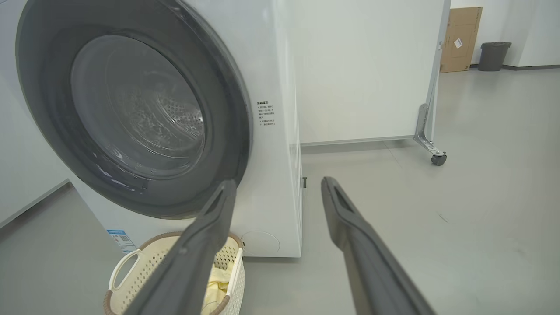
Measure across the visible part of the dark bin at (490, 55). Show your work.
Actual size ≈ 25.3 cm
Edge pixels: (481, 54), (504, 58)
Size in pixels = √((504 − 481)² + (58 − 54)²) = 23 px
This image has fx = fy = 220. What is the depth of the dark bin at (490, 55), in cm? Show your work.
Distance = focal length × actual size / size in pixels = 220 × 25.3 / 23 = 242.0 cm
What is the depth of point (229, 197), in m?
0.10
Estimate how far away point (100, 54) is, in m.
0.39
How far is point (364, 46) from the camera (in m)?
0.90
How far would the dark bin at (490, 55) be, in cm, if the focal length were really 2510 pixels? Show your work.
Distance = focal length × actual size / size in pixels = 2510 × 25.3 / 23 = 2761.0 cm
